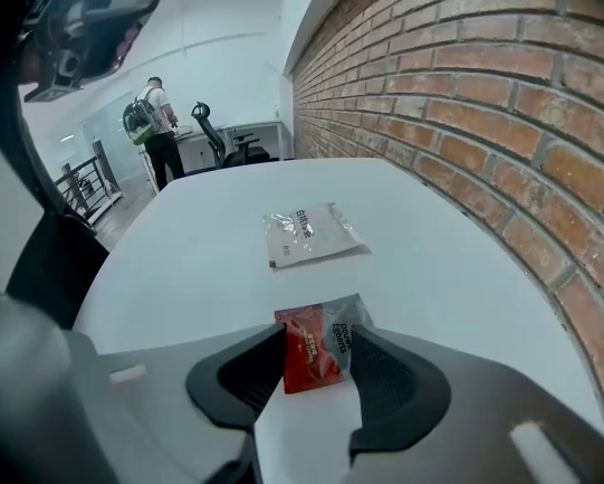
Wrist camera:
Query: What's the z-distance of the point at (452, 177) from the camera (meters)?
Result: 0.229 m
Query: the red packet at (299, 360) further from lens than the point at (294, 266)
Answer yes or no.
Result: No
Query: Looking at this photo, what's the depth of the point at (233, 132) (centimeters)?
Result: 195.4 cm
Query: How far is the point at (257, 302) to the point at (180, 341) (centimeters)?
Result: 7.3 cm
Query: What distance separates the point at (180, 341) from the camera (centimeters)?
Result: 10.9 cm
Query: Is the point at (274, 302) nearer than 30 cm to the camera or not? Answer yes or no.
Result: Yes
